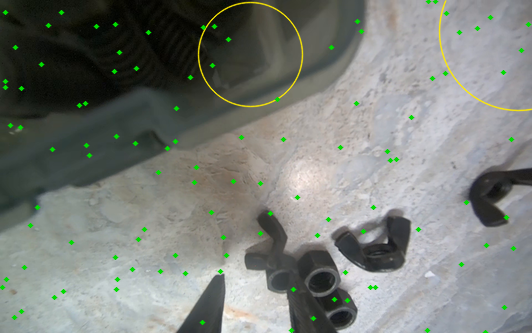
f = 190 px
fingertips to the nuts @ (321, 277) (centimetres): 3.8
